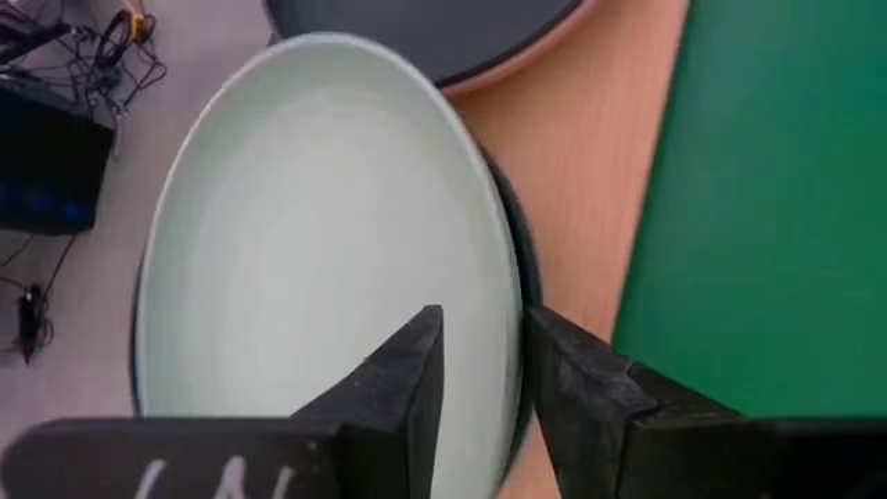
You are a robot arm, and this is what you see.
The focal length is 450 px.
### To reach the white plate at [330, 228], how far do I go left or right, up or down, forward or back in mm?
That's 59 mm to the left, 1 mm up and 84 mm forward.

